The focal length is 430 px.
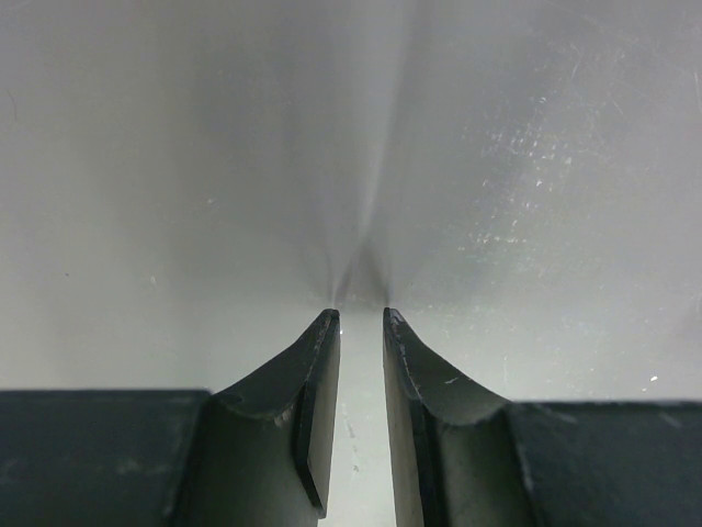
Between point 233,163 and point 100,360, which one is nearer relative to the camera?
point 233,163

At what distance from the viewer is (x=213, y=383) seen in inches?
7.20

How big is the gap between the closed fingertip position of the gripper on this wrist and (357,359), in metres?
0.029

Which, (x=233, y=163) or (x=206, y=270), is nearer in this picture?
(x=233, y=163)

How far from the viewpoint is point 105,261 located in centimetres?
14.7

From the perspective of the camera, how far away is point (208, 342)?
0.168 meters

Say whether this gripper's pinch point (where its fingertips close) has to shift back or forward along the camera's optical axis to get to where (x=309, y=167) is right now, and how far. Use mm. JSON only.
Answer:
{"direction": "back", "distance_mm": 23}

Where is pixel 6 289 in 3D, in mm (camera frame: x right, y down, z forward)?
(-128, 9, 155)

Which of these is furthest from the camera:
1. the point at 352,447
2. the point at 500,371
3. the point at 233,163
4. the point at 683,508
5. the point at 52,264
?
the point at 352,447

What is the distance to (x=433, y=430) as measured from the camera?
4.3 centimetres

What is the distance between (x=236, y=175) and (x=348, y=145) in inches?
1.37

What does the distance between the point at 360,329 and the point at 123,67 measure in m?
0.111

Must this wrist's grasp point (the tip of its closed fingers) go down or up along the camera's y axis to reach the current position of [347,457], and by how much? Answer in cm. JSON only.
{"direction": "down", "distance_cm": 7.6}

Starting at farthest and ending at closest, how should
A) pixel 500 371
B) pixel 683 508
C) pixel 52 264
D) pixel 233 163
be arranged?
pixel 500 371
pixel 52 264
pixel 233 163
pixel 683 508

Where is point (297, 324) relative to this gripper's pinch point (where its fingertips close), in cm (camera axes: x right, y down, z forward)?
(-2.3, 0.4, 1.2)

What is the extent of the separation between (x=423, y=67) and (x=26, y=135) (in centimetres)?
11.4

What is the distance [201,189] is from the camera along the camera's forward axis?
0.131 m

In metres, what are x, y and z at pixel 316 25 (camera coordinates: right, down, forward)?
(-0.010, -0.059, 0.105)

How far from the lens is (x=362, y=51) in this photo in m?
0.108

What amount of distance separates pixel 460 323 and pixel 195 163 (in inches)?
4.16

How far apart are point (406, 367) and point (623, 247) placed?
0.093m

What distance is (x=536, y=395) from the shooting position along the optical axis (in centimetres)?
18.1

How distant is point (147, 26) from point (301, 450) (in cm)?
10.6

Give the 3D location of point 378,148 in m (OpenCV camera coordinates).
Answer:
(0.006, -0.033, 0.122)

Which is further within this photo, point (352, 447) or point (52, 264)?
point (352, 447)

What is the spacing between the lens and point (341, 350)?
169 mm

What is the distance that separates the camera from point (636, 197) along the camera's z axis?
12.8cm
